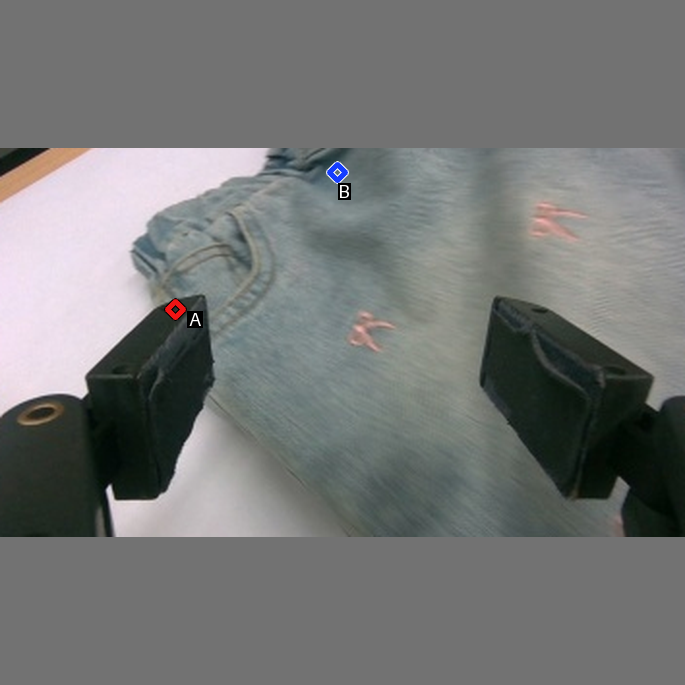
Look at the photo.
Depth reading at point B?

About 24.6 centimetres.

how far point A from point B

Straight line: 17.9 centimetres.

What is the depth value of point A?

Maybe 9.7 centimetres.

